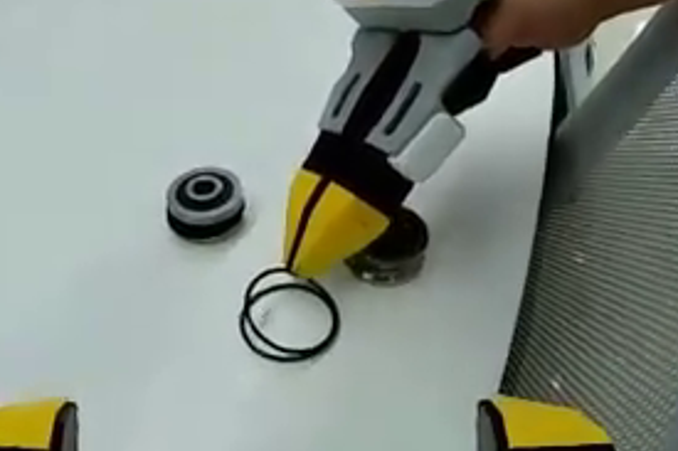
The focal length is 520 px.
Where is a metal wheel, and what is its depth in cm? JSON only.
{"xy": [205, 200], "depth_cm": 26.8}
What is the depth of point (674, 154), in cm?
22.9
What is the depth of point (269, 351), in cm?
22.4
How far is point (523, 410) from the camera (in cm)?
9.7
